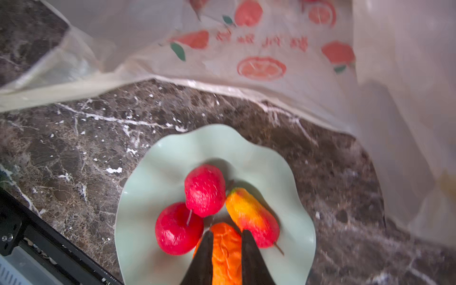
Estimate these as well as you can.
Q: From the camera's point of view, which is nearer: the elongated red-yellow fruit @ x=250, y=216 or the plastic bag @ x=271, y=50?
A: elongated red-yellow fruit
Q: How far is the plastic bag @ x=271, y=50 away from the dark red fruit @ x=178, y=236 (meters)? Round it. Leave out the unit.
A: 0.28
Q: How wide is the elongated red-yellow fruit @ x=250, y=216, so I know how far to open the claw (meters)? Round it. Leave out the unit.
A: 0.04
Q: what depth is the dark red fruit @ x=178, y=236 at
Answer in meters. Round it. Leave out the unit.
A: 0.19
